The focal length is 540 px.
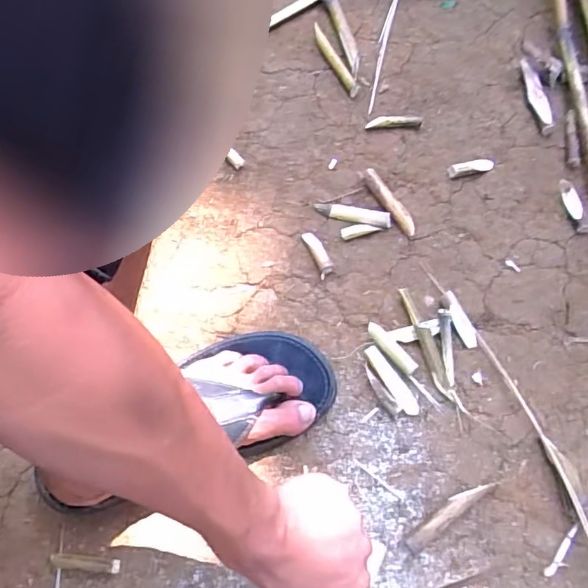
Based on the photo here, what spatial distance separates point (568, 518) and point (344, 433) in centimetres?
21.1

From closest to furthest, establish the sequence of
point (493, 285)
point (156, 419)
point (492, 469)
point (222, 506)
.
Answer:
point (156, 419) → point (222, 506) → point (492, 469) → point (493, 285)

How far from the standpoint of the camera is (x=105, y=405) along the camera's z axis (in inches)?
9.53

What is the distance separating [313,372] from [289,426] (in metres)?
0.06

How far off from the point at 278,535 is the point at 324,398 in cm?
16.9

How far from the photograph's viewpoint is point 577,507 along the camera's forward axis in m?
0.47

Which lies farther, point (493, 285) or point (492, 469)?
point (493, 285)

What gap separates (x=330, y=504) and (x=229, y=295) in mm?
252

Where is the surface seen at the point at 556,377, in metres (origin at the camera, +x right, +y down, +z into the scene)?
(0.259, 0.083, 0.530)

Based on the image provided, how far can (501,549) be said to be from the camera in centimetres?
47.8

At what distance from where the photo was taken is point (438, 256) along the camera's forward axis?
0.58 m

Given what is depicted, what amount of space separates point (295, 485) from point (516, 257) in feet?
1.15

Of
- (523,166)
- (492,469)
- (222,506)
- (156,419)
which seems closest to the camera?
(156,419)

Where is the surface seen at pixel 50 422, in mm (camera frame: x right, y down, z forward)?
(-106, 56, 234)

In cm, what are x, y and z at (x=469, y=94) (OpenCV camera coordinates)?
(21.4, -24.3, 65.4)

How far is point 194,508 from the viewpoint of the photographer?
0.30m

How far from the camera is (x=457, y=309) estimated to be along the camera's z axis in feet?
1.79

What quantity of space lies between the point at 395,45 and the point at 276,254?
325mm

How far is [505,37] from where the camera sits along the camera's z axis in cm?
67.7

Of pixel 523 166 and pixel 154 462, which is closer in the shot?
pixel 154 462

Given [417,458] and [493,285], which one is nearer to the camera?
[417,458]

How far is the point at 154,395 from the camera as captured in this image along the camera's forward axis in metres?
0.26

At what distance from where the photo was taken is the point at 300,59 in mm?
688
